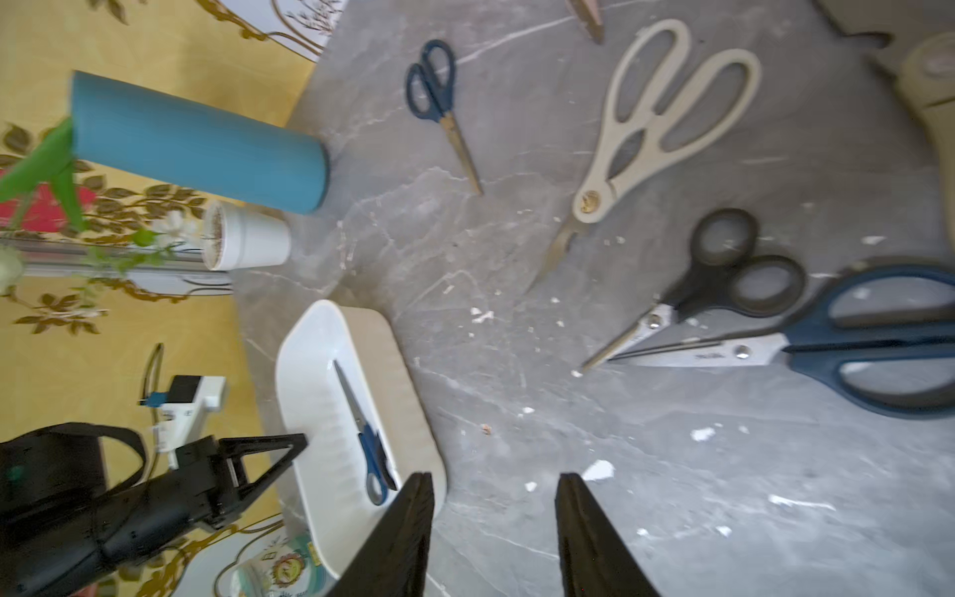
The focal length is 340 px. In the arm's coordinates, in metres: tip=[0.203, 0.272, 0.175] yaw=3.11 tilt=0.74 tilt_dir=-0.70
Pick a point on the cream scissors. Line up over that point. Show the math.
Cream scissors: pixel (602, 191)
Spot straight below the gripper: (634, 372)
Offset right in the image ~ -0.024 m
Offset up in the image ~ 0.121 m
Image right, in the arm's axes = (cos(yaw), sin(yaw)) = (cos(3.11), sin(3.11)) = (-1.000, 0.032)
Image up, in the arm's axes = (-sin(yaw), cos(yaw)) = (-0.032, -1.000)
Move = offset right * image right + offset up * image up = -0.024 * (-1.000, 0.032) + 0.121 * (-0.032, -1.000) = (0.020, -0.122) m
Goal = tip + move = (0.203, 0.272) + (0.020, -0.122) = (0.223, 0.150) m
Distance to move = sqrt(0.020**2 + (-0.122)**2) = 0.124 m
Lined up before moving (within 0.02 m)? 0.124 >= 0.02, so no
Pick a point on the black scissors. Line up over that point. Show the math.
Black scissors: pixel (708, 287)
Spot straight below the gripper: (634, 372)
Offset right in the image ~ 0.042 m
Offset up in the image ~ 0.056 m
Image right, in the arm's axes = (cos(yaw), sin(yaw)) = (cos(3.11), sin(3.11)) = (-1.000, 0.032)
Image up, in the arm's axes = (-sin(yaw), cos(yaw)) = (-0.032, -1.000)
Move = offset right * image right + offset up * image up = 0.042 * (-1.000, 0.032) + 0.056 * (-0.032, -1.000) = (-0.044, -0.055) m
Goal = tip + move = (0.203, 0.272) + (-0.044, -0.055) = (0.159, 0.217) m
Distance to move = sqrt((-0.044)**2 + (-0.055)**2) = 0.070 m
Lined up before moving (within 0.02 m)? 0.070 >= 0.02, so no
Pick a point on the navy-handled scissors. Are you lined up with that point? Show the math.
Navy-handled scissors: pixel (439, 94)
Spot straight below the gripper: (634, 372)
Offset right in the image ~ -0.179 m
Offset up in the image ~ 0.231 m
Image right, in the arm's axes = (cos(yaw), sin(yaw)) = (cos(3.11), sin(3.11)) = (-1.000, 0.032)
Image up, in the arm's axes = (-sin(yaw), cos(yaw)) = (-0.032, -1.000)
Move = offset right * image right + offset up * image up = -0.179 * (-1.000, 0.032) + 0.231 * (-0.032, -1.000) = (0.172, -0.237) m
Goal = tip + move = (0.203, 0.272) + (0.172, -0.237) = (0.375, 0.035) m
Distance to move = sqrt(0.172**2 + (-0.237)**2) = 0.293 m
Lined up (within 0.02 m)? 0.293 >= 0.02, so no
